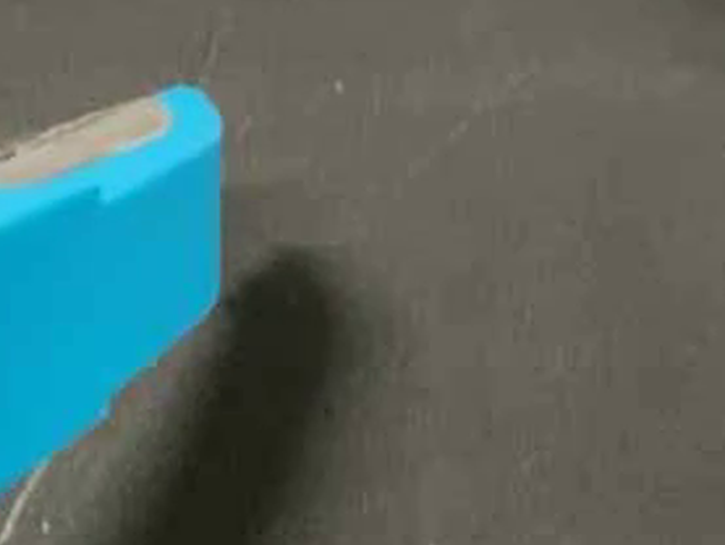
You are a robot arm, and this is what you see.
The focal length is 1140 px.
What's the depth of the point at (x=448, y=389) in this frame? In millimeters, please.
About 190mm

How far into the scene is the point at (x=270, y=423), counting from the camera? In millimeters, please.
About 185mm

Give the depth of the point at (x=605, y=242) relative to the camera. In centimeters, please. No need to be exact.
About 21cm

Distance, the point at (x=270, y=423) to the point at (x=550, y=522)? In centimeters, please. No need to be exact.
About 5cm

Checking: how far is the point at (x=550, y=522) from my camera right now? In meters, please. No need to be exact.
About 0.17m

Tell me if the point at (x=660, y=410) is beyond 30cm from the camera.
No

